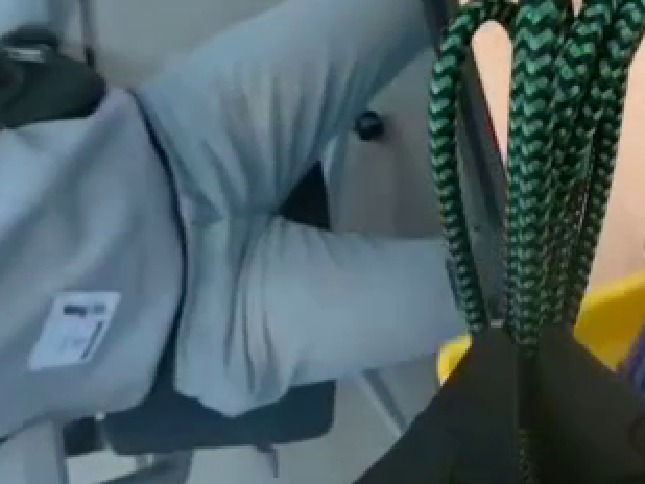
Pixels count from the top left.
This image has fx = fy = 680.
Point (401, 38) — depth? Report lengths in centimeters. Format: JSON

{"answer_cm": 77.3}

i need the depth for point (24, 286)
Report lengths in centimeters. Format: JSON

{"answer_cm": 65.8}

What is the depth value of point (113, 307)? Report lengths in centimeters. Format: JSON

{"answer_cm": 70.5}

